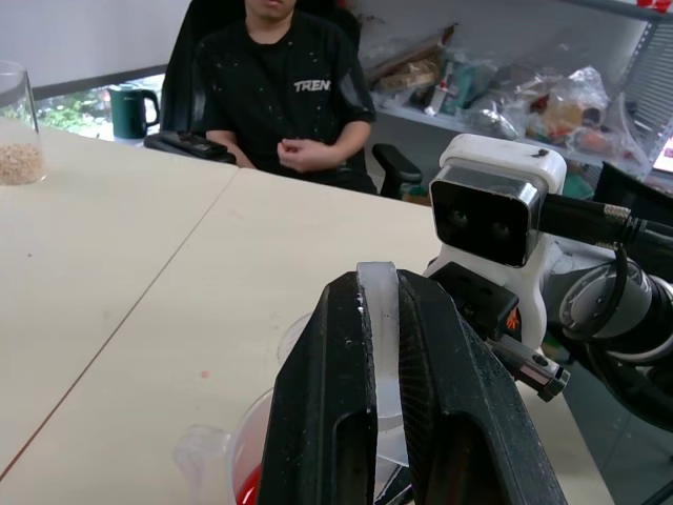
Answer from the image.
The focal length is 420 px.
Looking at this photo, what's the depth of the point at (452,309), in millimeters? About 78 millimeters.
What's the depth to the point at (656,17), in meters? About 1.255 meters.
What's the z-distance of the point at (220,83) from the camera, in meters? That's 1.001 meters.
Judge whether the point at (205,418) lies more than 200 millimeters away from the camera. Yes
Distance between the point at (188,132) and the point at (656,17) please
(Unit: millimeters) Around 1433 millimeters, point to point.
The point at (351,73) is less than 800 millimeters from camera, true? No
